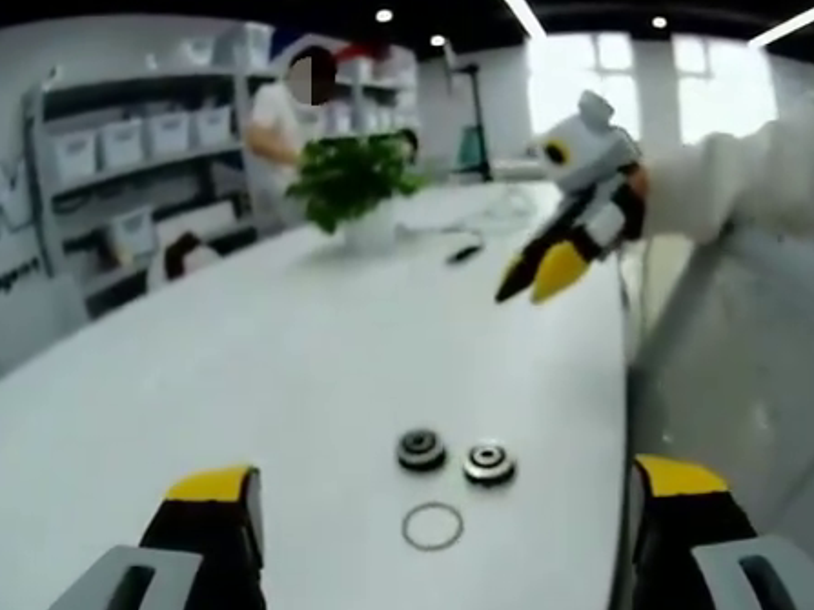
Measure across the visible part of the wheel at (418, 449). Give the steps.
Actual size ≈ 4.0 cm
Edges: (397, 449), (445, 449)
Apparent size = 445 − 397 = 48 px
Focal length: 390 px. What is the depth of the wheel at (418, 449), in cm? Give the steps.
Depth = focal length × actual size ÷ apparent size = 390 × 4.0 ÷ 48 = 32.5 cm
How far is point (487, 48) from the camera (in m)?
4.785
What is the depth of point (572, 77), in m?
4.465
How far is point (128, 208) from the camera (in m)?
2.021
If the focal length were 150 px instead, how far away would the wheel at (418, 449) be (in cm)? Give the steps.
Depth = focal length × actual size ÷ apparent size = 150 × 4.0 ÷ 48 = 12.5 cm
